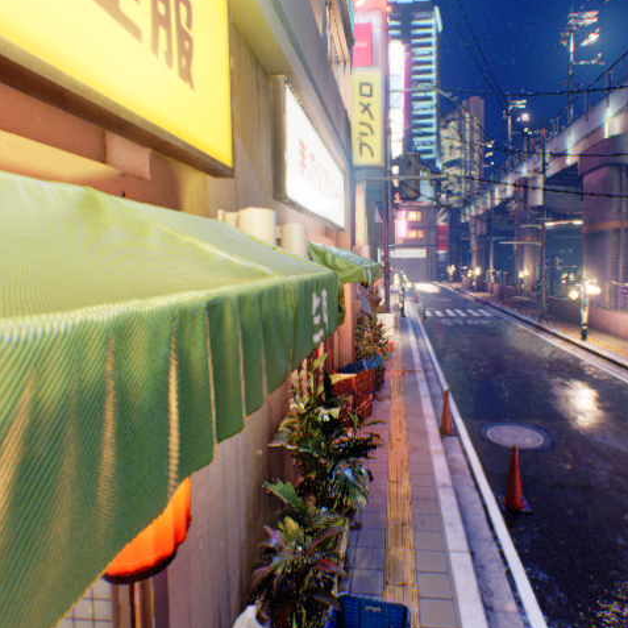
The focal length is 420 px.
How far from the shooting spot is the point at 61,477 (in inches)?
20.3

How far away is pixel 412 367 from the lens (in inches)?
503

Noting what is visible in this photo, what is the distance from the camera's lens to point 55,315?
538 millimetres

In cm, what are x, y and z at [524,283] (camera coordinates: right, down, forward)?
(1774, -259, 3360)

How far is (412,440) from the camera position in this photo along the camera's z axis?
772 cm

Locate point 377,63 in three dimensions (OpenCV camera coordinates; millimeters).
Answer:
(6561, -25794, 41178)

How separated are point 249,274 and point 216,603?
10.2ft

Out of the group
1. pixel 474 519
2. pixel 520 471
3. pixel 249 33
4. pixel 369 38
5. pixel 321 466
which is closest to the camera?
pixel 249 33

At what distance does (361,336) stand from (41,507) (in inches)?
434

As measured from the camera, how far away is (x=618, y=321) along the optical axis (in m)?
15.9

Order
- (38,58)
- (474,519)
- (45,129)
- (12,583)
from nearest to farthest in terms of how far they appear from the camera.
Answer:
(12,583), (38,58), (45,129), (474,519)

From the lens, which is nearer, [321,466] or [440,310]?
[321,466]

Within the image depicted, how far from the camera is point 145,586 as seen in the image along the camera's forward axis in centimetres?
262

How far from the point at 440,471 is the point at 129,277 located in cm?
642

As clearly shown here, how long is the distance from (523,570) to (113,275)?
5.45 metres

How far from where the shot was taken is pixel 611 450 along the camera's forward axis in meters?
7.28

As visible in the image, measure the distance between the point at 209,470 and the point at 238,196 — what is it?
7.42 feet

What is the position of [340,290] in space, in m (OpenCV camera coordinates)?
(0.18, -0.16, 2.71)

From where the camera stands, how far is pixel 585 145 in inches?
901

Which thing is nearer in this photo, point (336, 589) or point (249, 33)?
point (249, 33)

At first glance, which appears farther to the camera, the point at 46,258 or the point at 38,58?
the point at 38,58

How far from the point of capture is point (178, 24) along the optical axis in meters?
2.41

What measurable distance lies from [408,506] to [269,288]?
17.4ft
